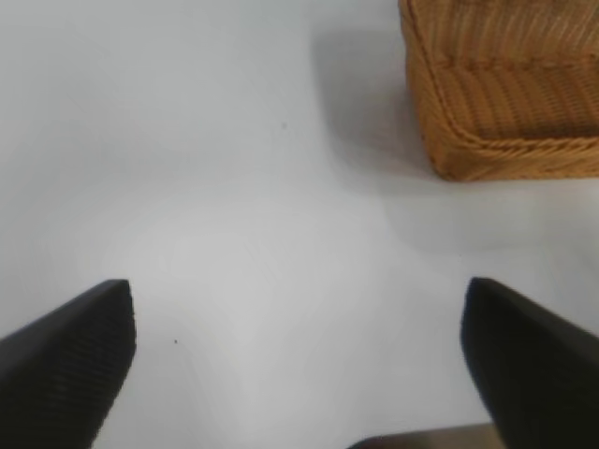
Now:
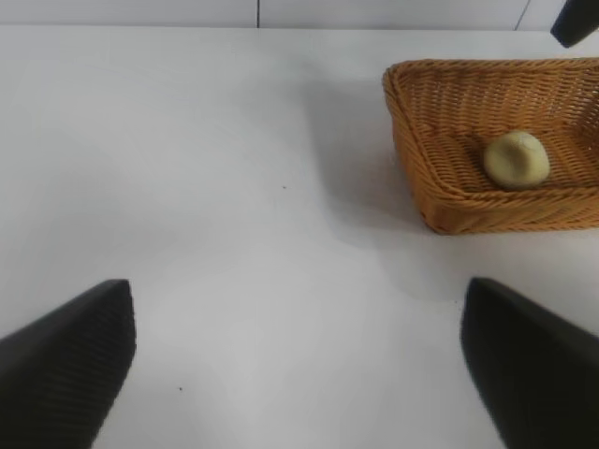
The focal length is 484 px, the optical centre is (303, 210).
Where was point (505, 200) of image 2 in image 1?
[525, 150]
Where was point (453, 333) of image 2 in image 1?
[456, 286]
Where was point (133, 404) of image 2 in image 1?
hidden
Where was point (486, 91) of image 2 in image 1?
[511, 17]
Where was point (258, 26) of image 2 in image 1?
out of view
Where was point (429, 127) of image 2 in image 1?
[445, 58]
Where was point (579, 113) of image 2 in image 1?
out of view
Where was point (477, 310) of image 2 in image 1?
on the gripper
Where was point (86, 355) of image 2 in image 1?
on the gripper
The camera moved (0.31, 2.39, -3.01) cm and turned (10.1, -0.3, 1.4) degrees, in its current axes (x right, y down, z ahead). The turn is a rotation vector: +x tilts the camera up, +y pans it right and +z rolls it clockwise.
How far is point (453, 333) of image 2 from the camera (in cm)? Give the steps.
Same point in image 1: (456, 286)
Lens distortion: small
Corrected for the turn = (456, 286) rotated by (-10.1, 0.3, -1.4) degrees = (469, 373)
Shift in y = 373 - 333 = 40 px
Pixels from centre = 373 - 210 = 163 px
Depth = (focal length · move down - pixels from centre · move ahead) / shift = (484 · 2.39 - 163 · (-3.01)) / 40 = (1156.76 - (-490.63)) / 40 = 1647.39 / 40 = 41.2 cm
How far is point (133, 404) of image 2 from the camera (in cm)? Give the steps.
Same point in image 1: hidden, so can't triangulate
Depth ≈ 35.7 cm
